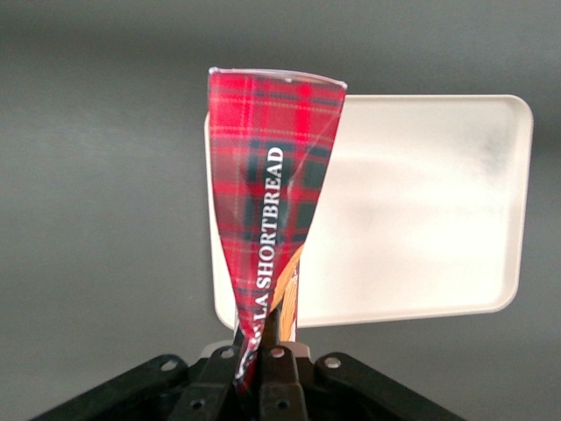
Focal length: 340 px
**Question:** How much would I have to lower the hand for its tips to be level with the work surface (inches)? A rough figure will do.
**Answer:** 9

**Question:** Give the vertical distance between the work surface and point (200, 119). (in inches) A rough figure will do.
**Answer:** 0

